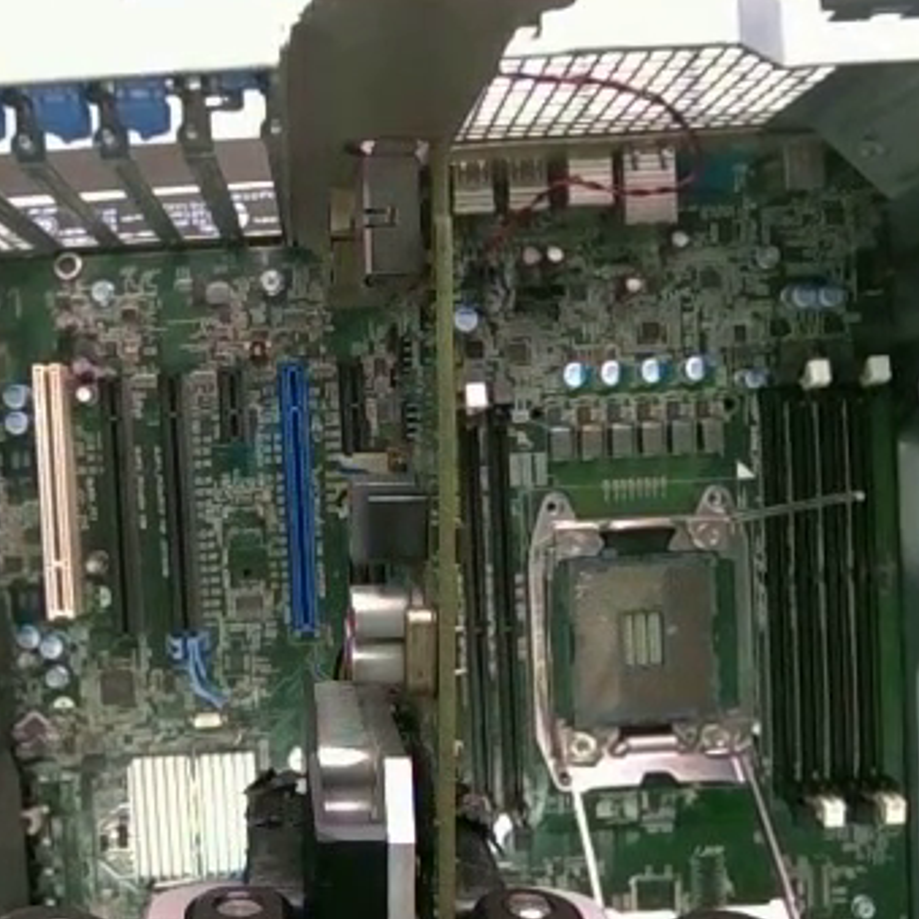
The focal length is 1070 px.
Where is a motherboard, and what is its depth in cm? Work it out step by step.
Position in the image: (684, 689)
Edges: (6, 603), (897, 553)
Span in the image = √((897 - 6)² + (603 - 553)²) = 892 px
Physical span ≈ 30.8 cm
Depth = focal length × physical span / span in the image = 1070 × 30.8 / 892 = 36.9 cm
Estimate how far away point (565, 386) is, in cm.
36.6
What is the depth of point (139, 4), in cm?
21.8
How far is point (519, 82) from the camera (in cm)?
27.1
